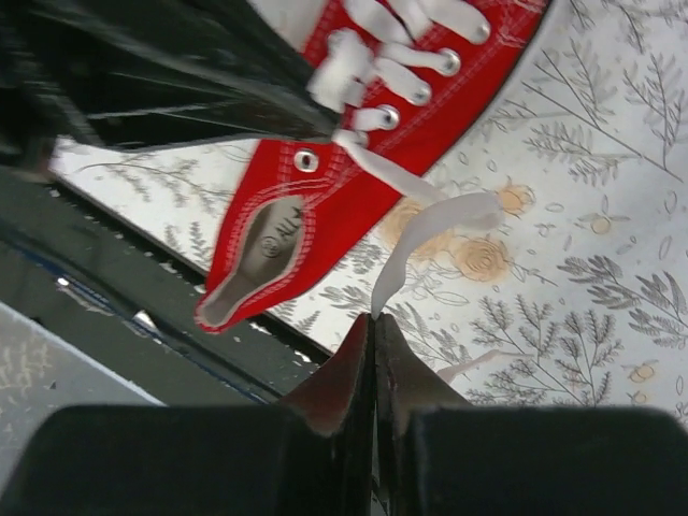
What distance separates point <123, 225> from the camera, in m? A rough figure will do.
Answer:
About 0.32 m.
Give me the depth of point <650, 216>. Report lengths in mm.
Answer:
It's 224 mm away.
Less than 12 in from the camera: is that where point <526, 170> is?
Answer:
yes
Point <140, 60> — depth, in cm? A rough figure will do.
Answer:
14 cm.
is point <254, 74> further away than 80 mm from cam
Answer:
yes
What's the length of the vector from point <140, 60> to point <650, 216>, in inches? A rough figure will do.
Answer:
Estimated: 9 in.
